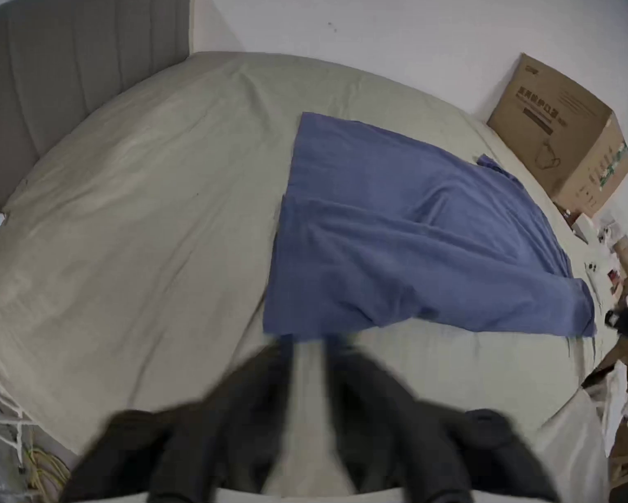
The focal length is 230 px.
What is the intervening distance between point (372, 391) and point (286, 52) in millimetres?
1091

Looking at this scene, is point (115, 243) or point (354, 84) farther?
point (354, 84)

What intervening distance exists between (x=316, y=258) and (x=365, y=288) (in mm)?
51

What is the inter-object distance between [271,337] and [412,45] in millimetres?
1145

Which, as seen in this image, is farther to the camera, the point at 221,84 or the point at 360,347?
the point at 221,84

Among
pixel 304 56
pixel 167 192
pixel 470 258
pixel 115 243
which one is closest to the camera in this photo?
pixel 115 243

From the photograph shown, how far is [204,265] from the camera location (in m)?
0.182

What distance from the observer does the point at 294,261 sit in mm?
201

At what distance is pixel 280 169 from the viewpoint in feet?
0.882

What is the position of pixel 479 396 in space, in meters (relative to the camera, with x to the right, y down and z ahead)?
(0.159, 0.141, 0.160)

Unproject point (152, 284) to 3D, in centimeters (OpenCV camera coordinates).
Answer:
(-13.1, 2.9, 16.1)

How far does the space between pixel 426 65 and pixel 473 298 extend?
1064 millimetres

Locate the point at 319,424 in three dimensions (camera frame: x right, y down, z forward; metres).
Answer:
(0.005, 0.120, 0.134)

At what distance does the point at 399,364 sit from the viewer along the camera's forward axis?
0.169 m

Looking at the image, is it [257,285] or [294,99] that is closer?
[257,285]

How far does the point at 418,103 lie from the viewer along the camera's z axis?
0.636 metres

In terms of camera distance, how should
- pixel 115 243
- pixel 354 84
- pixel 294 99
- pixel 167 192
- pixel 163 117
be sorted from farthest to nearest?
1. pixel 354 84
2. pixel 294 99
3. pixel 163 117
4. pixel 167 192
5. pixel 115 243

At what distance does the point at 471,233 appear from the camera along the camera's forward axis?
28.7 centimetres

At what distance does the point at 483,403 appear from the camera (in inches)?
6.14

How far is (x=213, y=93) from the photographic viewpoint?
1.237 ft

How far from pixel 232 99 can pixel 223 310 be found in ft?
1.323

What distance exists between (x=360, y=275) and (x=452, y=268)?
11.9 cm

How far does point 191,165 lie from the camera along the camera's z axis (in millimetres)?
245
